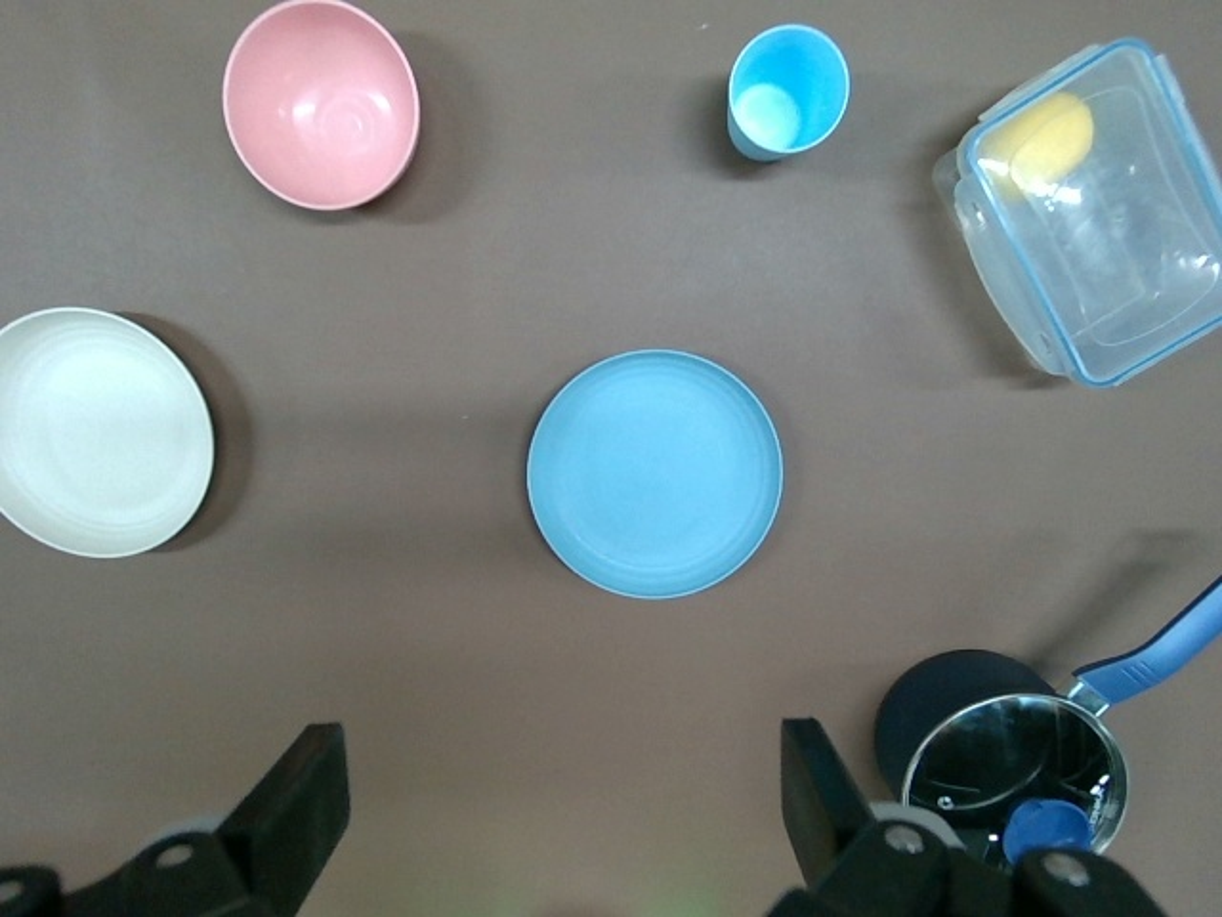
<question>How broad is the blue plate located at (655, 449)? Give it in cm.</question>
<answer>20.3cm.</answer>
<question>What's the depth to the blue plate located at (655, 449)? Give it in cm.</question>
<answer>59.3cm.</answer>
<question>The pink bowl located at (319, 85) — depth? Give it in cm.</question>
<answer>53.5cm.</answer>
